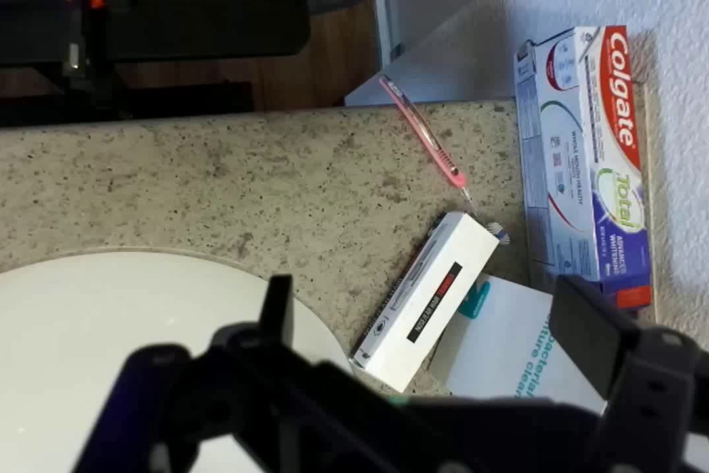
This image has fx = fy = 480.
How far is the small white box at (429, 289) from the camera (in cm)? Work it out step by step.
Physical span ≈ 15.9 cm
Edges: (374, 376), (474, 220)
Apparent span = √((474 − 374)² + (376 − 220)²) = 185 px
Depth = focal length × physical span ÷ apparent span = 480 × 15.9 ÷ 185 = 41.3 cm
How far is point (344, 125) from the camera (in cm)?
42.1
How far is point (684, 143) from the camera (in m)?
0.402
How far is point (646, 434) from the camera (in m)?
0.077
